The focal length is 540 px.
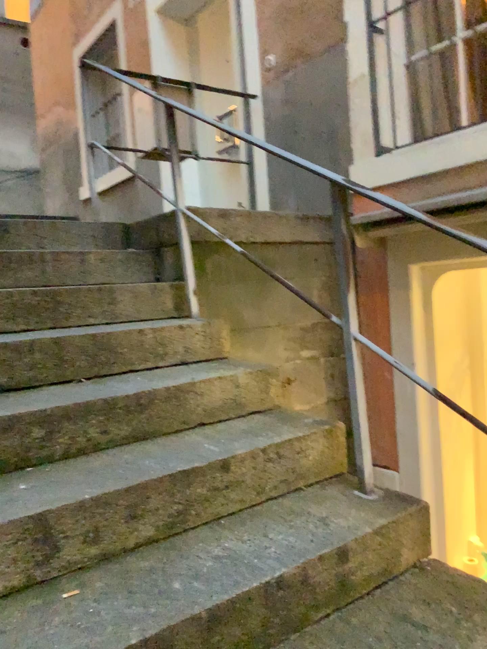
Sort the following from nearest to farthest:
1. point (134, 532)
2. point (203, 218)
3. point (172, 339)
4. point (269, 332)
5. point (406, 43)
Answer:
point (134, 532) < point (172, 339) < point (203, 218) < point (269, 332) < point (406, 43)

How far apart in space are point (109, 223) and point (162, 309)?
0.77 meters

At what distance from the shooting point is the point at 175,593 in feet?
3.63

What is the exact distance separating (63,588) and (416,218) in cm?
194

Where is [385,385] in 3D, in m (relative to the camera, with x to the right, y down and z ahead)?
(0.77, 0.37, 2.90)

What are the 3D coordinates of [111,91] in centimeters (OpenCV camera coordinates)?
(-83, -144, 342)

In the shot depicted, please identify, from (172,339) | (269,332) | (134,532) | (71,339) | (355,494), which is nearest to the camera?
(134,532)

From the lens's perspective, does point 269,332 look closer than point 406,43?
Yes

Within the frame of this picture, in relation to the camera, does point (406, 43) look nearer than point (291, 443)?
No

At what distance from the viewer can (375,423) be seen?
2.97 m

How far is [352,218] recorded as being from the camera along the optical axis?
9.21 ft

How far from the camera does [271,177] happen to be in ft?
11.5

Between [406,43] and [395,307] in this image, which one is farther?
[406,43]

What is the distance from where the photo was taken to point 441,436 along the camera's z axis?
3.00 meters

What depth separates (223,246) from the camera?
8.36 ft

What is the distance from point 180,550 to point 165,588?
0.53 ft

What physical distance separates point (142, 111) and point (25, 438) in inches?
102

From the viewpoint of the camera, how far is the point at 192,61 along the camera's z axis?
4664mm

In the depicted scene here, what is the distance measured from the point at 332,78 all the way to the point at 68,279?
6.25 ft

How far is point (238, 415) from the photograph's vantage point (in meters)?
1.92

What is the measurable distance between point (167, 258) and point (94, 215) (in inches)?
25.1

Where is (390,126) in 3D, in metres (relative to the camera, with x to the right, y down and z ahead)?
(0.86, -1.11, 3.13)

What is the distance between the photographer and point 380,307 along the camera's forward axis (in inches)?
115
